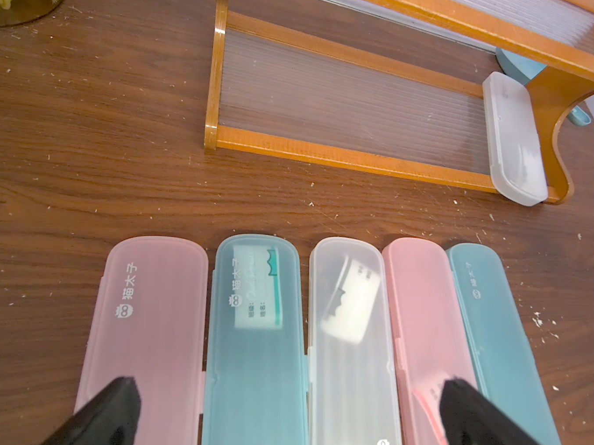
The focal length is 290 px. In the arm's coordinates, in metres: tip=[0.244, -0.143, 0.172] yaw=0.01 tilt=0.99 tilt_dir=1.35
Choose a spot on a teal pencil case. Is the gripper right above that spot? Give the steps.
Teal pencil case: at (256, 374)
Spot straight below the gripper: (235, 384)
Error right in the image ~ 0.015 m
Error up in the image ~ 0.006 m
Image right, in the arm's axes = (cos(yaw), sin(yaw)) = (cos(0.01), sin(0.01)) = (1.000, 0.010)
Image up, in the arm's axes = (-sin(yaw), cos(yaw)) = (-0.010, 1.000)
Move = error right * image right + error up * image up = 0.015 * (1.000, 0.010) + 0.006 * (-0.010, 1.000) = (0.015, 0.006) m
Goal = tip + move = (0.244, -0.143) + (0.015, 0.006) = (0.259, -0.137) m
Length of the move = sqrt(0.015**2 + 0.006**2) = 0.016 m
Lined up (within 0.02 m)? 0.016 < 0.02, so yes
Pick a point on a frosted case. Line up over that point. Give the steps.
Frosted case: at (355, 418)
Spot straight below the gripper: (235, 384)
Error right in the image ~ 0.095 m
Error up in the image ~ -0.022 m
Image right, in the arm's axes = (cos(yaw), sin(yaw)) = (cos(0.01), sin(0.01)) = (1.000, 0.010)
Image up, in the arm's axes = (-sin(yaw), cos(yaw)) = (-0.010, 1.000)
Move = error right * image right + error up * image up = 0.095 * (1.000, 0.010) + (-0.022) * (-0.010, 1.000) = (0.095, -0.021) m
Goal = tip + move = (0.244, -0.143) + (0.095, -0.021) = (0.339, -0.164) m
Length of the move = sqrt(0.095**2 + (-0.021)**2) = 0.097 m
Already lined up (within 0.02 m)? 0.097 >= 0.02, so no
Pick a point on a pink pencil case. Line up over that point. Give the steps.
Pink pencil case: at (147, 325)
Spot straight below the gripper: (235, 384)
Error right in the image ~ -0.066 m
Error up in the image ~ 0.036 m
Image right, in the arm's axes = (cos(yaw), sin(yaw)) = (cos(0.01), sin(0.01)) = (1.000, 0.010)
Image up, in the arm's axes = (-sin(yaw), cos(yaw)) = (-0.010, 1.000)
Move = error right * image right + error up * image up = -0.066 * (1.000, 0.010) + 0.036 * (-0.010, 1.000) = (-0.066, 0.035) m
Goal = tip + move = (0.244, -0.143) + (-0.066, 0.035) = (0.178, -0.108) m
Length of the move = sqrt((-0.066)**2 + 0.035**2) = 0.075 m
Already lined up (within 0.02 m)? 0.075 >= 0.02, so no
